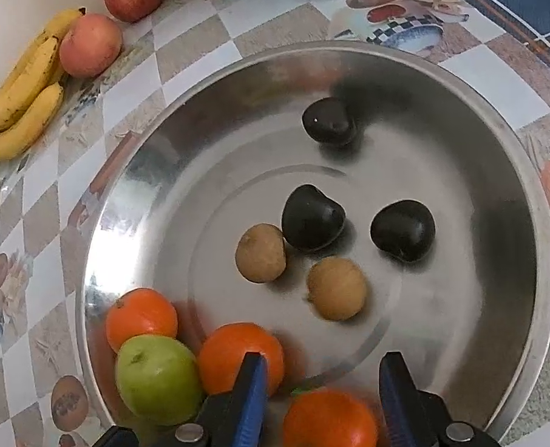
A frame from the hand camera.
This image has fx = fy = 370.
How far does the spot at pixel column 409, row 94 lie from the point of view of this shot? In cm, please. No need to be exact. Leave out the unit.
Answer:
16
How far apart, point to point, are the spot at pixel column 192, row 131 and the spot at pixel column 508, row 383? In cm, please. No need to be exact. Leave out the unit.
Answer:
21
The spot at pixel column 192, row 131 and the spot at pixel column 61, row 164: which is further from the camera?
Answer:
spot at pixel column 61, row 164
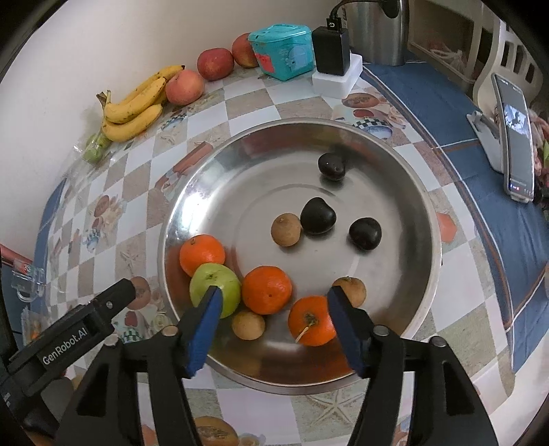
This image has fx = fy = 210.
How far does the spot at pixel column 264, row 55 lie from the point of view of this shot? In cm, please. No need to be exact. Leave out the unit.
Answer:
23
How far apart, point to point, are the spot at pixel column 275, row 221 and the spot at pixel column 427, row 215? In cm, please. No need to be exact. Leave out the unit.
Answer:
12
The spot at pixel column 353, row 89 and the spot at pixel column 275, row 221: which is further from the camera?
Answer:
spot at pixel column 353, row 89
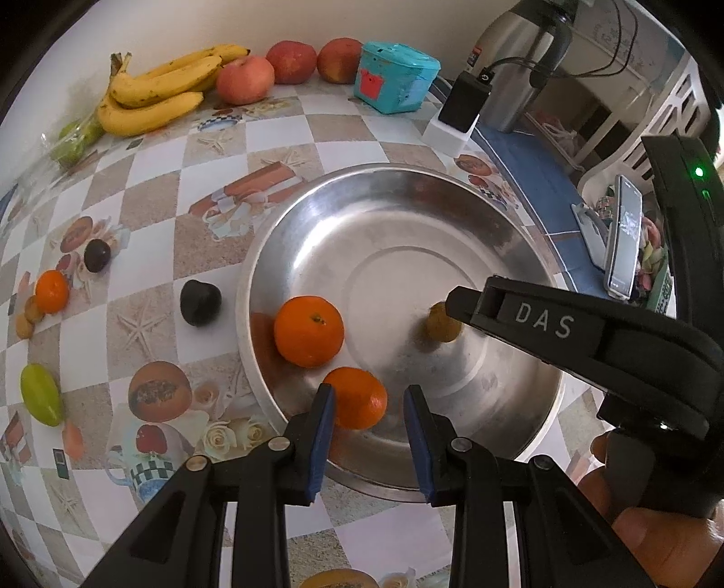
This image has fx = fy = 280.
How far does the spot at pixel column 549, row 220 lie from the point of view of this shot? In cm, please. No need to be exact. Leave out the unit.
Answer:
28
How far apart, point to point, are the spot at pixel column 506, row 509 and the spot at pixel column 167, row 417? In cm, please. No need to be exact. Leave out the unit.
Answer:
25
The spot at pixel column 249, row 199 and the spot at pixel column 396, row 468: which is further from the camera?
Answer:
spot at pixel column 249, row 199
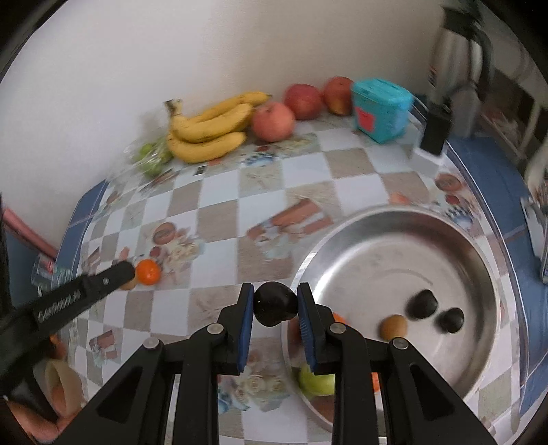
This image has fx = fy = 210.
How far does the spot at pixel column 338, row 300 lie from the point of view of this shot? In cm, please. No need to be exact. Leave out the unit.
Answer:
20
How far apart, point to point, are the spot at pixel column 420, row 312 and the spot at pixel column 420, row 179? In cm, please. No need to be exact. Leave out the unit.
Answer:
19
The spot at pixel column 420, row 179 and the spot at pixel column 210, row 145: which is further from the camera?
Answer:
spot at pixel column 210, row 145
